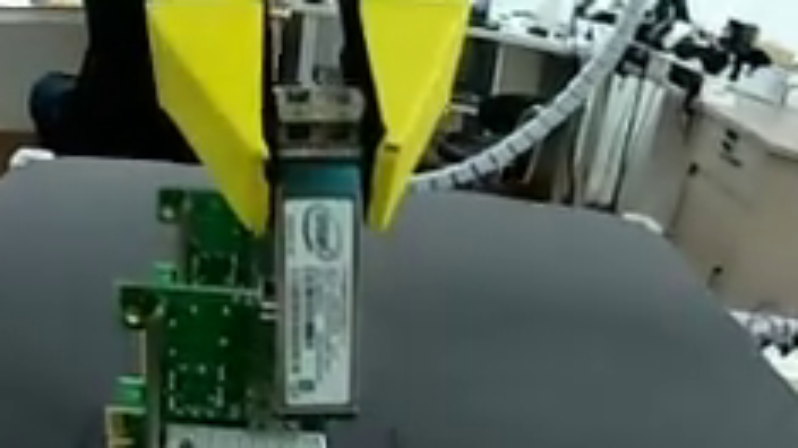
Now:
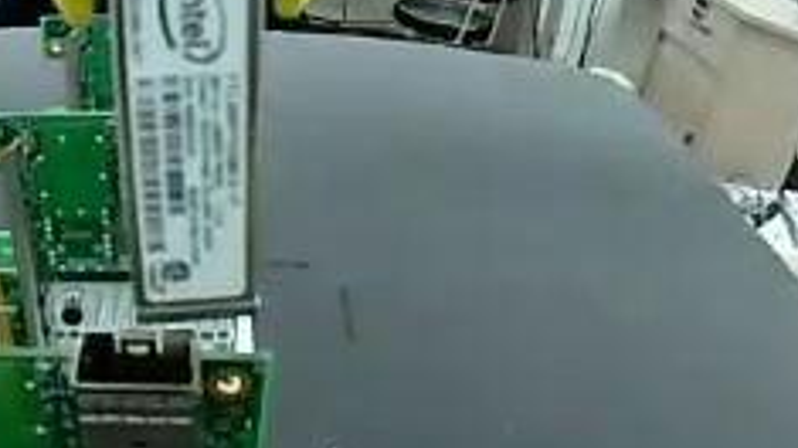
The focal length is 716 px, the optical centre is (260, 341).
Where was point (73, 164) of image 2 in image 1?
[200, 329]
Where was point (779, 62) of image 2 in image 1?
out of view
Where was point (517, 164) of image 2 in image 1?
[553, 311]
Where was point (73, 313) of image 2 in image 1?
out of view
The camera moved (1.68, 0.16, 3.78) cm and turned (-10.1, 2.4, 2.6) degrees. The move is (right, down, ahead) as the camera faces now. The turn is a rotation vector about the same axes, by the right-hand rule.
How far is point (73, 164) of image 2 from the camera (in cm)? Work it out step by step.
In image 1: (200, 329)
Lens distortion: too large to triangulate
Estimated depth ≈ 16.1 cm
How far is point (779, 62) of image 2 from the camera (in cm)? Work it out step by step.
In image 1: out of view, so can't triangulate
Estimated depth ≈ 147.5 cm
